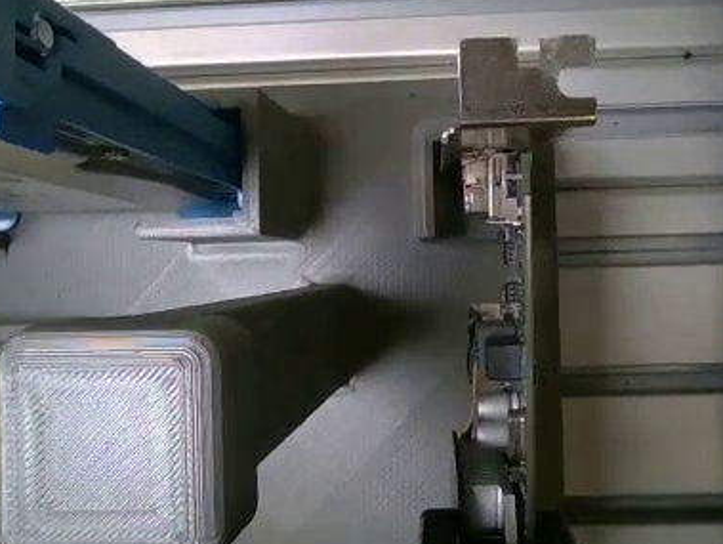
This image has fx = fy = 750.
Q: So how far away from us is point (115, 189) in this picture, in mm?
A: 181 mm
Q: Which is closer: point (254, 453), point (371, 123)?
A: point (254, 453)
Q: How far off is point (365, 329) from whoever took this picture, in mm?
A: 230 mm
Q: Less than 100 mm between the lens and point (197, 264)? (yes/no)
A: no
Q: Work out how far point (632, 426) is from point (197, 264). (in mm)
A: 143 mm
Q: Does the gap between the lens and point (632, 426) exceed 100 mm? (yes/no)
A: yes
